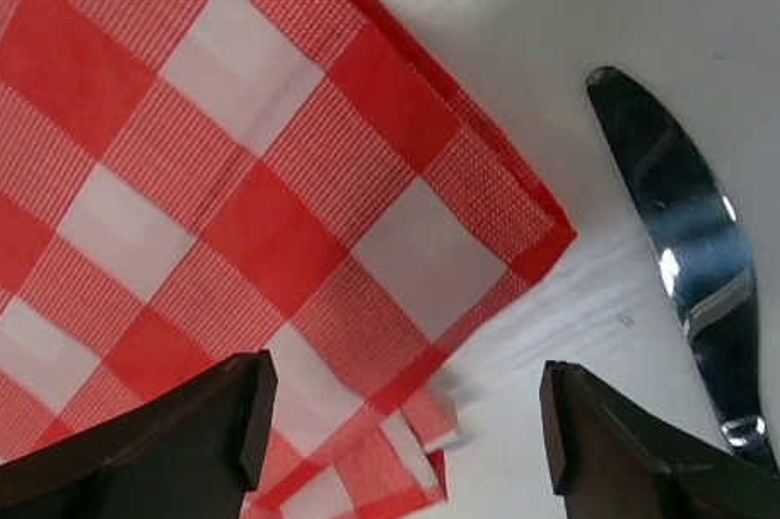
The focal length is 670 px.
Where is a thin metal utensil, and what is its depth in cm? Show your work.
Location: (690, 219)
Edge pixels: (662, 281), (748, 247)
Apparent size = √((748 − 662)² + (281 − 247)²) = 92 px
Physical size ≈ 2.3 cm
Distance from the camera = focal length × physical size / apparent size = 670 × 2.3 / 92 = 16.7 cm
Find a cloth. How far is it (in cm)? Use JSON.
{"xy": [174, 151], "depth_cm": 16.9}
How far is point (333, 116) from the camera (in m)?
0.162
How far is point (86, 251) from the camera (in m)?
0.186
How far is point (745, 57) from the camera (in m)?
0.148
